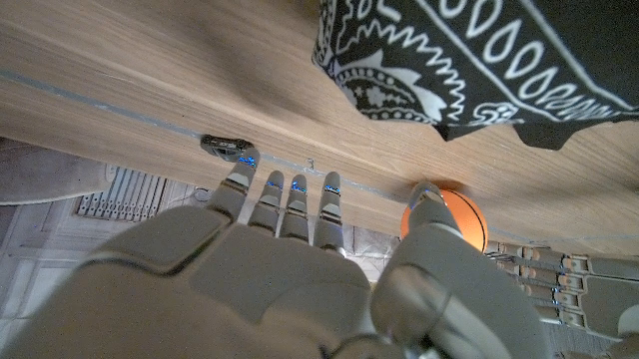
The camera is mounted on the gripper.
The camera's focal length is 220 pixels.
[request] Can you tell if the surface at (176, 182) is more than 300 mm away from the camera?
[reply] yes
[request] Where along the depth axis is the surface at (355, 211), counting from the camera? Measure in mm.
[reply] approx. 499 mm
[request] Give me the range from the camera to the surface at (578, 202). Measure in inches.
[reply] approx. 12.3 in
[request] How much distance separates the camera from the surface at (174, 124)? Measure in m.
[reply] approx. 0.288 m
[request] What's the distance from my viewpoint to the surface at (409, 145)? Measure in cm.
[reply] approx. 25.2 cm
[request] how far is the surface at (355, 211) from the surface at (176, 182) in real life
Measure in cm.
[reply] approx. 42.2 cm
